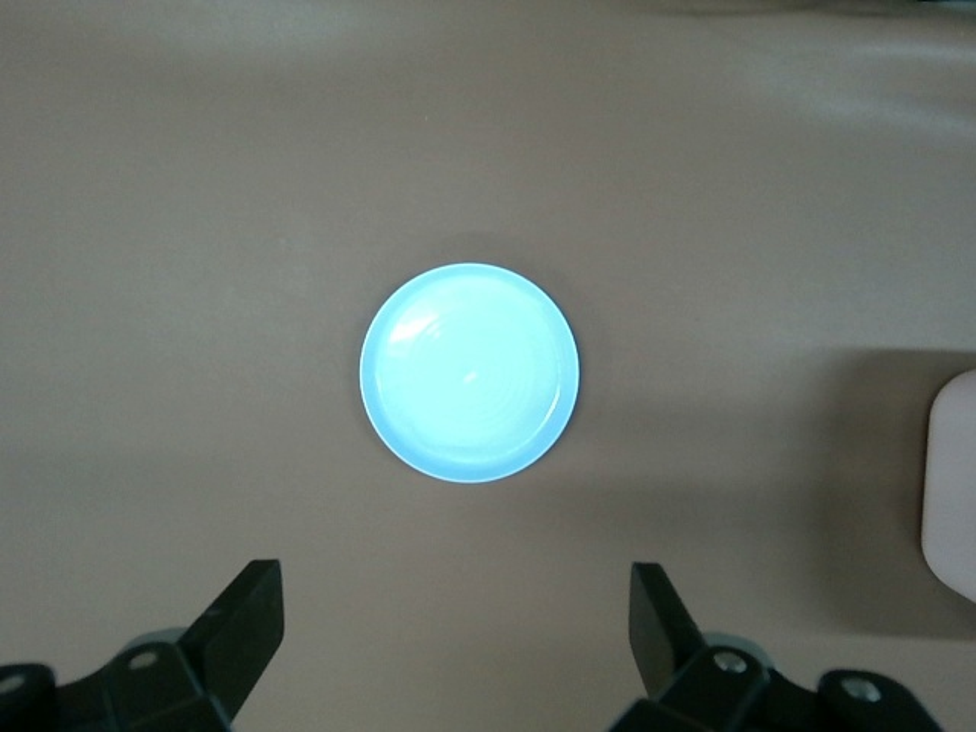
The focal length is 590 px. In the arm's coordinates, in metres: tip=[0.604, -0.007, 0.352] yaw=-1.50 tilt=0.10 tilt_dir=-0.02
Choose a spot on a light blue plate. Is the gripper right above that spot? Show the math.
Light blue plate: at (468, 366)
Spot straight below the gripper: (478, 448)
Offset right in the image ≈ -0.007 m
Offset up in the image ≈ 0.071 m
Image right, in the arm's axes = (cos(yaw), sin(yaw)) = (cos(-1.50), sin(-1.50)) = (0.071, -0.997)
Image up, in the arm's axes = (-sin(yaw), cos(yaw)) = (0.997, 0.071)
Move = offset right * image right + offset up * image up = -0.007 * (0.071, -0.997) + 0.071 * (0.997, 0.071) = (0.070, 0.012) m
New position = tip + move = (0.604, -0.007) + (0.070, 0.012) = (0.674, 0.005) m
Length of the move = sqrt(0.070^2 + 0.012^2) = 0.071 m
Lined up (within 0.02 m)? 0.071 >= 0.02, so no
